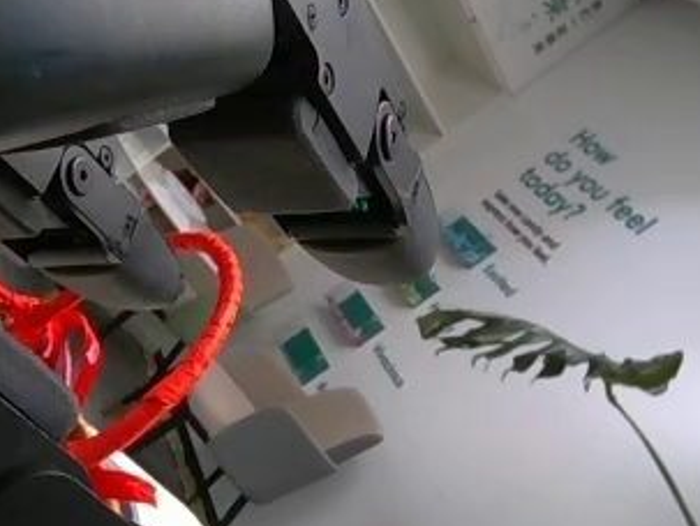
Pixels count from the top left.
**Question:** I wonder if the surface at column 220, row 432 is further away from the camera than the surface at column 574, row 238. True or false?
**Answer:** false

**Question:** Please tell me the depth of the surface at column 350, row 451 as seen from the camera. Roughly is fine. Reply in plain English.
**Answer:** Relative to the camera, the surface at column 350, row 451 sits at a depth of 308 cm.

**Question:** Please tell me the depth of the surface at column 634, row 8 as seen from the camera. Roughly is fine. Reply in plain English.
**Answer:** The z-distance from the camera to the surface at column 634, row 8 is 422 cm.

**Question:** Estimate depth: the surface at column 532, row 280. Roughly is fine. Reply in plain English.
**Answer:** The surface at column 532, row 280 lies at roughly 352 cm from the camera.

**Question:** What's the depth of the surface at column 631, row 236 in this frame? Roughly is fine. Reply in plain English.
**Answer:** The camera depth at the surface at column 631, row 236 is 344 cm.

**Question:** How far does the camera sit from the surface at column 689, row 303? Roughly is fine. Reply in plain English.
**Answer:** The camera depth at the surface at column 689, row 303 is 317 cm.

